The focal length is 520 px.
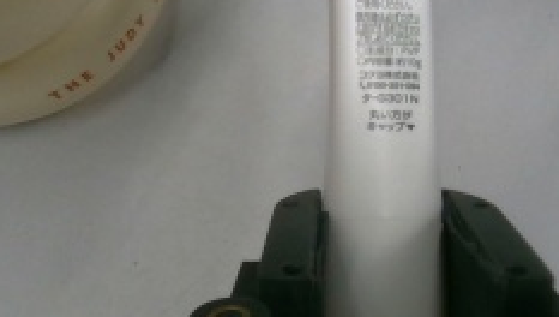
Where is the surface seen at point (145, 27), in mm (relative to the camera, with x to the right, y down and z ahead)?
(-36, -35, 147)

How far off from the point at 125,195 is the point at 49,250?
1.02 inches

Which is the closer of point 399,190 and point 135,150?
point 399,190

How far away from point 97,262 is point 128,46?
6.0 centimetres

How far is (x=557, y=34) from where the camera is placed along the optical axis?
16.9cm

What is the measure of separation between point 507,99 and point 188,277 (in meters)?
0.114

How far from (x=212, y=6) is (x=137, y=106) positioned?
0.039 m

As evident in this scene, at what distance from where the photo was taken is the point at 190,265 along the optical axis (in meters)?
0.151

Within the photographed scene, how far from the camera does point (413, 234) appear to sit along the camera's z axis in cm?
8.1

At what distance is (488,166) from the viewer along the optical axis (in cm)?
15.9

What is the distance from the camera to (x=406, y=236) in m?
0.080

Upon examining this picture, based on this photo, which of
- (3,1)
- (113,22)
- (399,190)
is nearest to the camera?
(399,190)

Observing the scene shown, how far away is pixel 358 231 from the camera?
82mm

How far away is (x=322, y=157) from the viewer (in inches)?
6.24

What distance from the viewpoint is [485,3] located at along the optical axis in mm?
170

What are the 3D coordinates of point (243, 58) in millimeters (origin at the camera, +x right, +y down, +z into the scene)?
(-11, -30, 164)

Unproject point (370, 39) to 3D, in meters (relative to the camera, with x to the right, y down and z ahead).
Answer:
(0.015, -0.019, 0.084)

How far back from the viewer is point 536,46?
168 mm

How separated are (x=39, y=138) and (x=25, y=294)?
4.5 centimetres

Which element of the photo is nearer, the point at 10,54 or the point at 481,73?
the point at 10,54

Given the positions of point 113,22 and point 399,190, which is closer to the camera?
point 399,190

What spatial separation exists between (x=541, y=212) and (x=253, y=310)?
0.123 meters

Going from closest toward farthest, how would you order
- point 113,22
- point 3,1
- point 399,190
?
point 399,190, point 3,1, point 113,22
